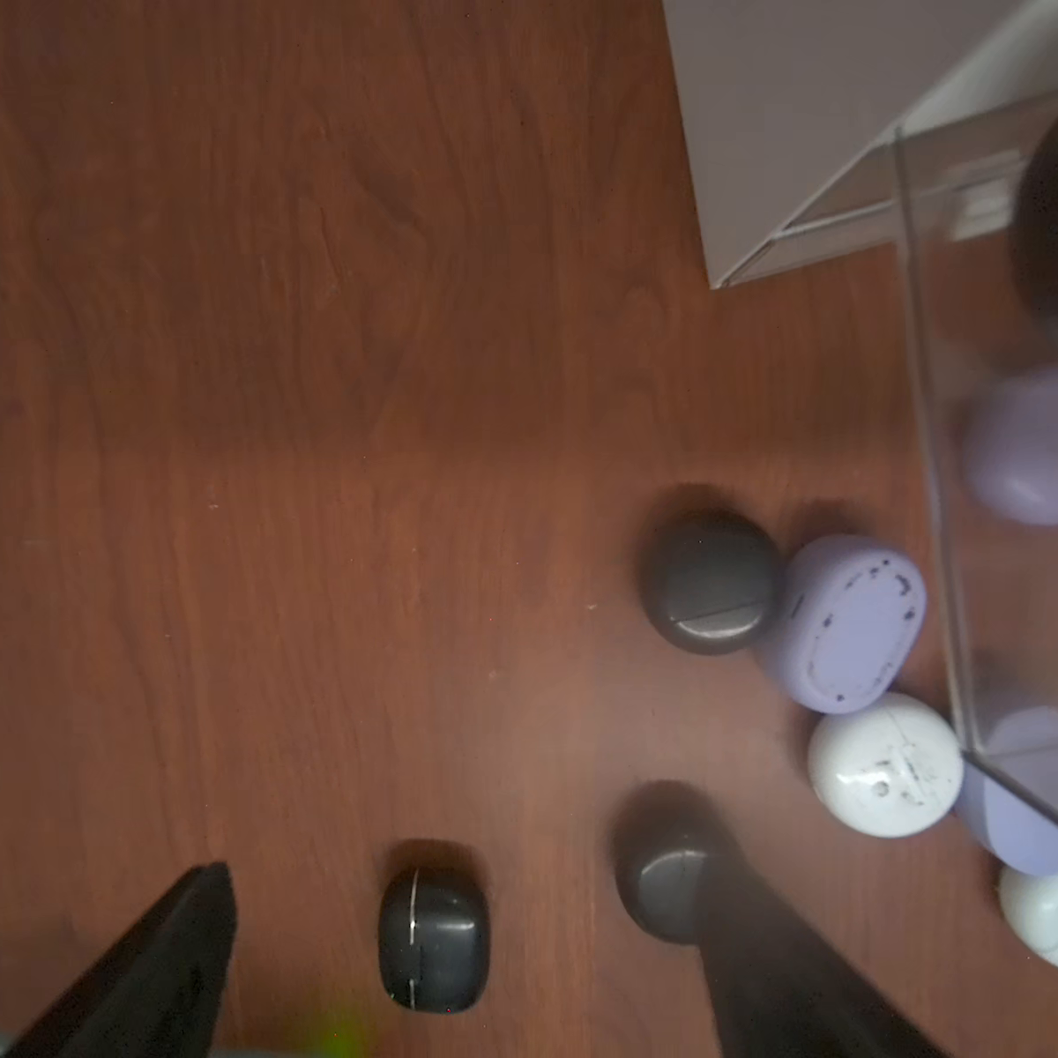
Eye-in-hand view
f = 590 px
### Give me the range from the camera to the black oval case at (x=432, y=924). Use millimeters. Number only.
231

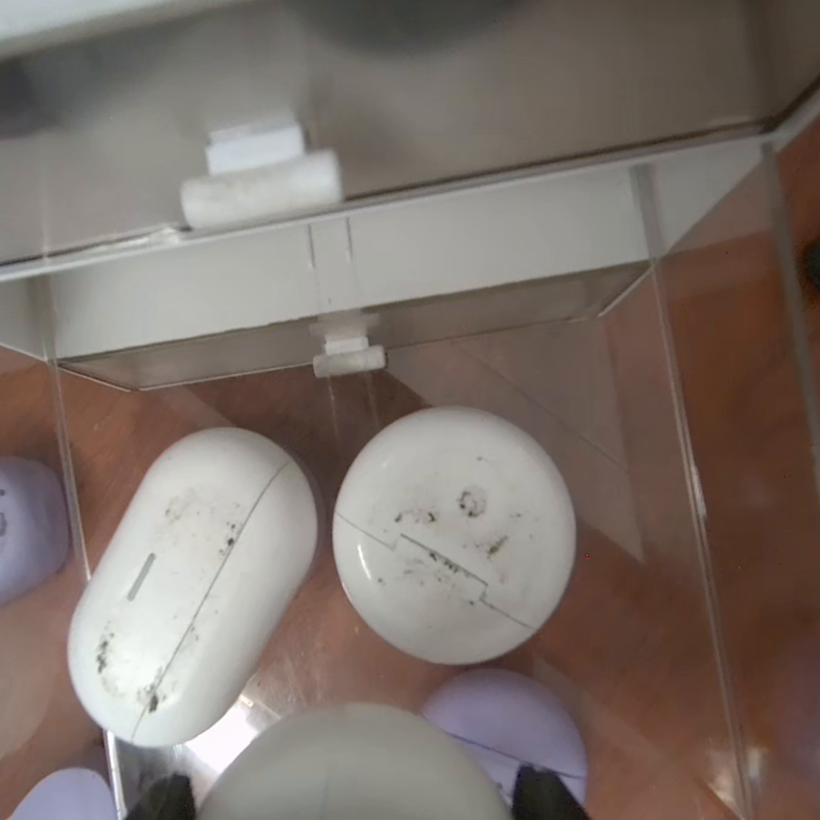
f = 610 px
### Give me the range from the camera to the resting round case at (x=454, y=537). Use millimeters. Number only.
120

